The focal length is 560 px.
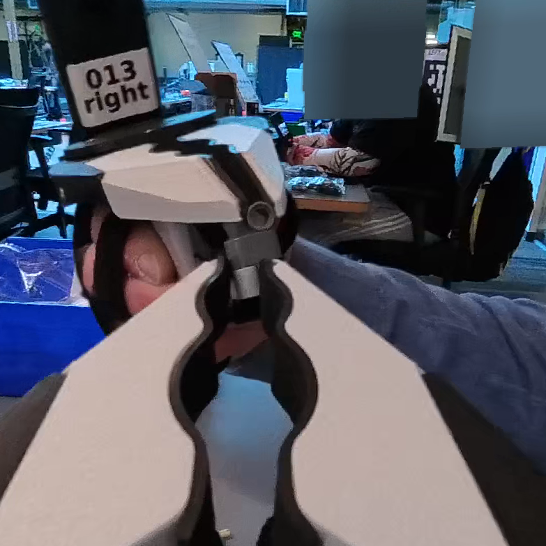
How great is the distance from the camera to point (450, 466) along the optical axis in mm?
76

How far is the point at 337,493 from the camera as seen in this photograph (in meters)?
0.07

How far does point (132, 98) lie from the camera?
28.0cm

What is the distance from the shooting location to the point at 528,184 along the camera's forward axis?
221.8 centimetres

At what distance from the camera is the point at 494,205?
7.157ft

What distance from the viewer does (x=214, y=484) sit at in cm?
41.4

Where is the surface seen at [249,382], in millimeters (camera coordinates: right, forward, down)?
(-25, 567, 115)

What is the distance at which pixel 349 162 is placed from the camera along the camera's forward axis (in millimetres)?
2053

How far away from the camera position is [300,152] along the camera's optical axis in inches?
85.10

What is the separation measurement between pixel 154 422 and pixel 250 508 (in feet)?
1.13

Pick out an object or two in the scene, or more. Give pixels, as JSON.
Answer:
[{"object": "small grey lego connector", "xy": [248, 258]}]

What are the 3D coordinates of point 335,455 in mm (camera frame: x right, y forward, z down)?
(9, 78, 26)
